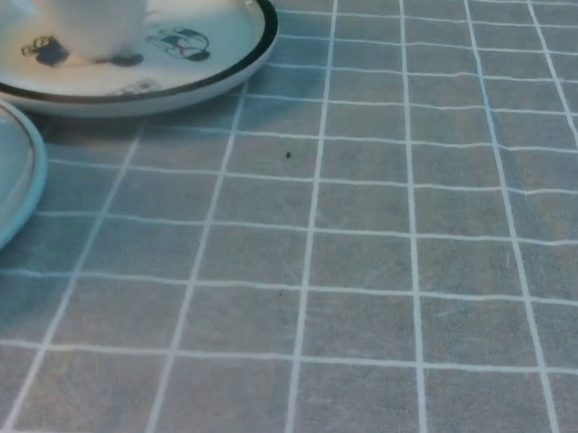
**Question:** What's the as-the-crow-flies distance from the point at (521, 49) to the point at (480, 31) (inches)? Just the number.
**Answer:** 1.4

**Question:** need distance the point at (142, 378) to the point at (111, 312)
In inches, please. Just the number.
**Answer:** 1.5

**Question:** Where along the depth axis is the point at (528, 202), counting from the camera (inches)? Just the number.
**Answer:** 14.0

**Question:** Depth reading at the point at (521, 49) (inches)? Just the number.
**Answer:** 18.9

**Question:** depth of the point at (401, 94)
In inches, please. Just the number.
**Answer:** 17.2

